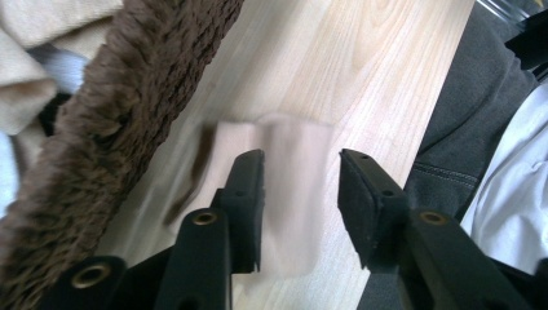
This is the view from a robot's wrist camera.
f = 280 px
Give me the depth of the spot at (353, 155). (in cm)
approximately 10.0 cm
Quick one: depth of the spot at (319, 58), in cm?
approximately 18.7 cm
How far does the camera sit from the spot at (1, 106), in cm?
approximately 11.2 cm
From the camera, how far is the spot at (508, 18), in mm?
approximately 1128 mm
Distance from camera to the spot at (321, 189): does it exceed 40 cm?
no
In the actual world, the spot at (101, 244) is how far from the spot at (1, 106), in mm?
approximately 78 mm
